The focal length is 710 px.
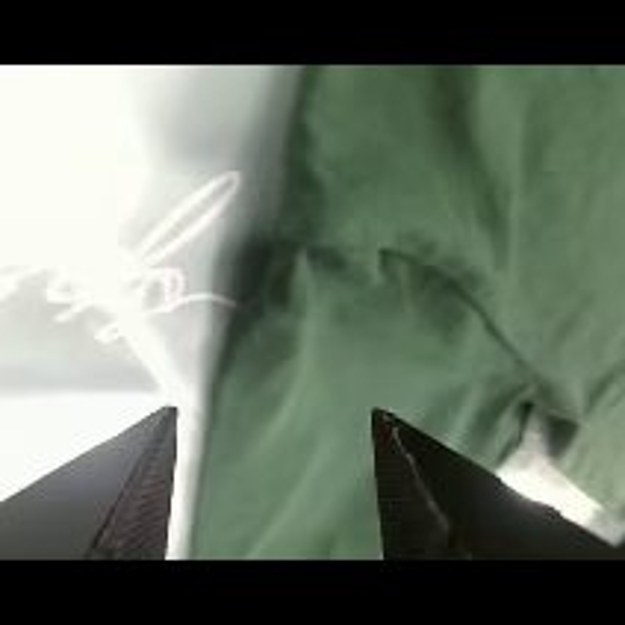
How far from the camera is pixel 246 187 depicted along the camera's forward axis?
0.157 meters

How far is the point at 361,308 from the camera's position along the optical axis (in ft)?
0.694

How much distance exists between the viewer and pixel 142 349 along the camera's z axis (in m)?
0.166

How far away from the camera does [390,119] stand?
0.174 m

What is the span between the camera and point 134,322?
15.9 centimetres

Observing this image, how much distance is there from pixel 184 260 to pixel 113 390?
0.037 meters

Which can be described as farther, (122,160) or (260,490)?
(260,490)

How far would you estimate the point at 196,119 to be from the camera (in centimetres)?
13.9

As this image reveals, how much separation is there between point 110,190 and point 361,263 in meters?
0.079

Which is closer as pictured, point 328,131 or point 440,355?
point 328,131

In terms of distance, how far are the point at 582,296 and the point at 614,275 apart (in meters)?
0.021

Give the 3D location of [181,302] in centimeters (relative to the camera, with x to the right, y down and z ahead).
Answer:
(-3.1, -0.2, 16.5)

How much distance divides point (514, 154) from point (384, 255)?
0.054 metres

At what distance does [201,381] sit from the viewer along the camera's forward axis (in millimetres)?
186

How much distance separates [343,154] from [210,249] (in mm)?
39

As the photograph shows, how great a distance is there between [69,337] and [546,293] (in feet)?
0.646

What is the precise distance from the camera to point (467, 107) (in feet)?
0.626

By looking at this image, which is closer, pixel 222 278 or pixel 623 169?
pixel 222 278

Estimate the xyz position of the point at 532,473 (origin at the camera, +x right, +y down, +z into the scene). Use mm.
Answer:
(123, 90, 401)

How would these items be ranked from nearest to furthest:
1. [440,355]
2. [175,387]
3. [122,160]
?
[122,160] < [175,387] < [440,355]

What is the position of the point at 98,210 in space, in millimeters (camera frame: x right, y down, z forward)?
(-42, -20, 137)

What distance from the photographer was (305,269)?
181mm

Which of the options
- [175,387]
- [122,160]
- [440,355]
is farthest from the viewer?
[440,355]
